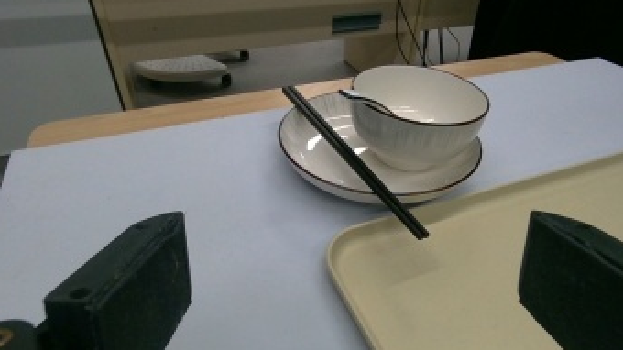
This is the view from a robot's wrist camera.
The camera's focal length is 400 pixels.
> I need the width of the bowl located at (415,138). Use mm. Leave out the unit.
101
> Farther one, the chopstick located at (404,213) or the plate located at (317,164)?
plate
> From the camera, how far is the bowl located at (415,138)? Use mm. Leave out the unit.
301
